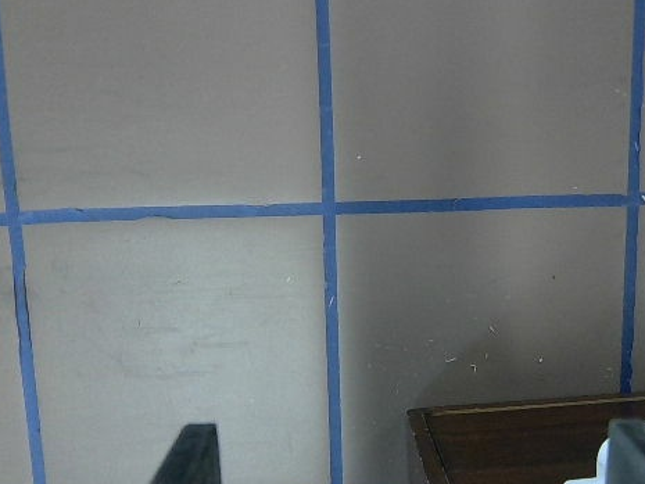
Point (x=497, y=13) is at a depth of 49 cm.
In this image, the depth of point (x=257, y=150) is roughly 50 cm.
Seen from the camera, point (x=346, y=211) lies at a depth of 50 cm.
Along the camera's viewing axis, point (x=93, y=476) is 53 cm out.
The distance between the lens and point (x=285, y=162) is 50 cm.
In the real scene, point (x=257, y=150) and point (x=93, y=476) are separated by 29 cm, point to point.
